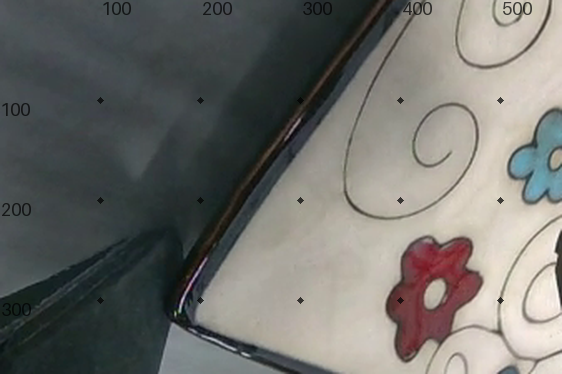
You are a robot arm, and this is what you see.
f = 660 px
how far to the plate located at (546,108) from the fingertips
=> It measures 7.4 cm.
